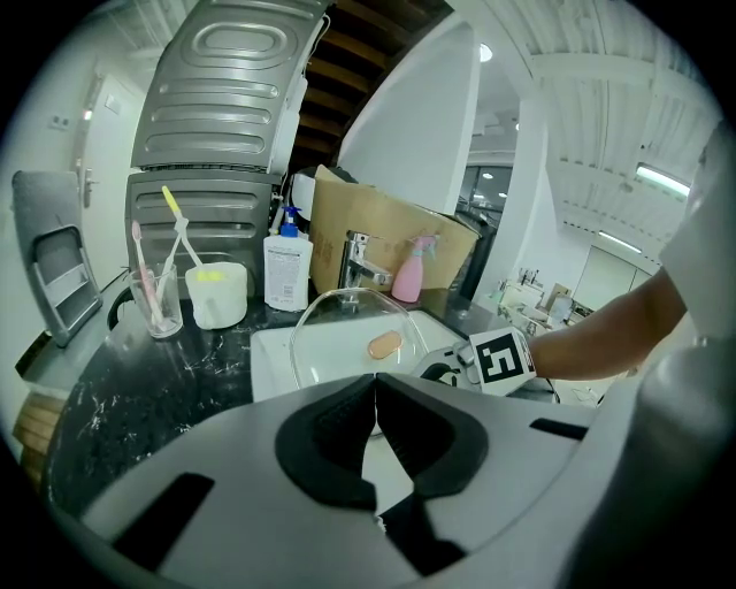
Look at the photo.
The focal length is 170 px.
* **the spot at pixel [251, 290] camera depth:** 56.8 centimeters.
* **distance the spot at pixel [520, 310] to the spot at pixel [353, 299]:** 126.4 centimeters.
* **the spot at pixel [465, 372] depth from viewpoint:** 22.5 centimeters.
